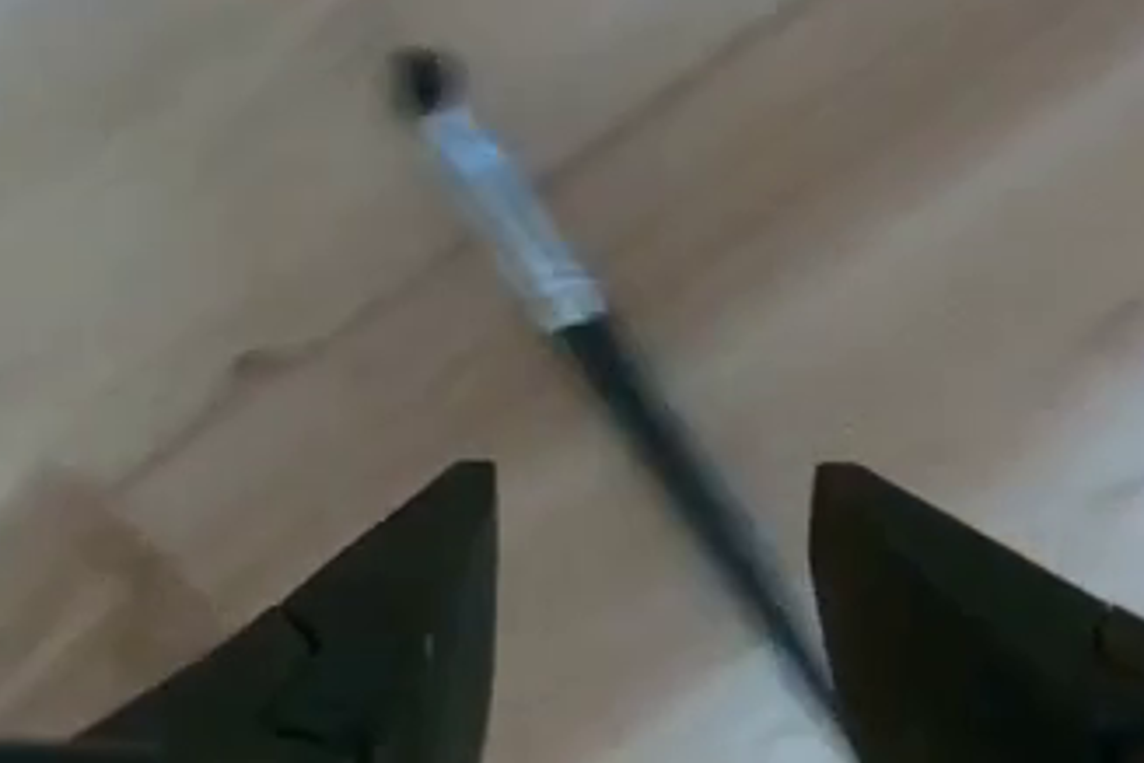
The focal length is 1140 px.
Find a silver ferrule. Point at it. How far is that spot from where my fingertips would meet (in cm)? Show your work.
Where the fingertips would meet: at (665, 520), depth ≈ 11.0 cm
Silver ferrule: at (509, 222), depth ≈ 13.3 cm
Ahead = object depth − fingertip depth = 13.3 − 11.0 = 2.3 cm
Right of the fingertips ≈ -1.6 cm
Down from the fingertips ≈ -3.1 cm
Distance = √(ahead² + right² + down²) = √(2.3² + (-1.6)² + (-3.1)²) = 4.2 cm
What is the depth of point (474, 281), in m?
0.135
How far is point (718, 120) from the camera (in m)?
0.136
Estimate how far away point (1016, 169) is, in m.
0.149
